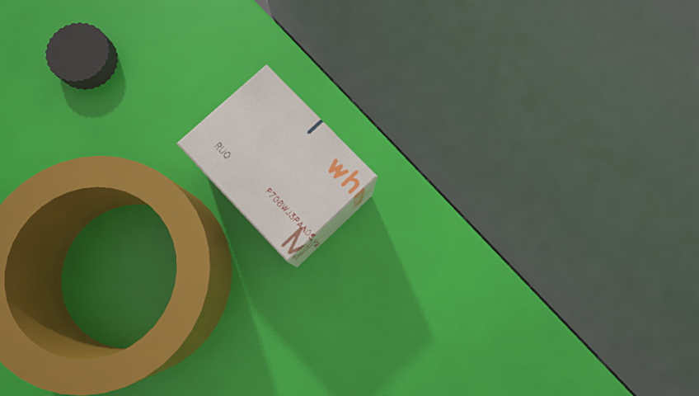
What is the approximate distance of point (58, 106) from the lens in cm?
30.0

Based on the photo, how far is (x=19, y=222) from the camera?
9.45 inches

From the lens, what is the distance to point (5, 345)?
230mm

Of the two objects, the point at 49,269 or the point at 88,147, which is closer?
the point at 49,269

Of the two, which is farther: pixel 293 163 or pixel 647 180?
pixel 647 180

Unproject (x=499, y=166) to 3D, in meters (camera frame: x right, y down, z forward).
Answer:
(0.248, -0.052, 0.879)

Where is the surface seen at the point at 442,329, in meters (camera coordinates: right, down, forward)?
(0.049, 0.069, 0.280)

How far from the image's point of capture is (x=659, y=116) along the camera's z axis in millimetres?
501

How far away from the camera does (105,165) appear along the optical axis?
0.804ft

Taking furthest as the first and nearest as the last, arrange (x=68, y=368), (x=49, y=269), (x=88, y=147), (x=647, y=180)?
1. (x=647, y=180)
2. (x=88, y=147)
3. (x=49, y=269)
4. (x=68, y=368)

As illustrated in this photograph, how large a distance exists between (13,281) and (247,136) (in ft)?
0.409

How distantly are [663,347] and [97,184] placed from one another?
92.9 centimetres

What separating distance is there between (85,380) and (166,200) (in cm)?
8.4

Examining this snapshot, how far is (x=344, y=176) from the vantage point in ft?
0.796

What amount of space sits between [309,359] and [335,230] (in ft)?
0.225

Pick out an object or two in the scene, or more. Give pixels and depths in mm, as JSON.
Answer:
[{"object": "box", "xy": [280, 166], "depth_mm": 243}]

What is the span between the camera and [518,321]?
0.281 meters

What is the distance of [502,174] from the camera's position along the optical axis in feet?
2.938
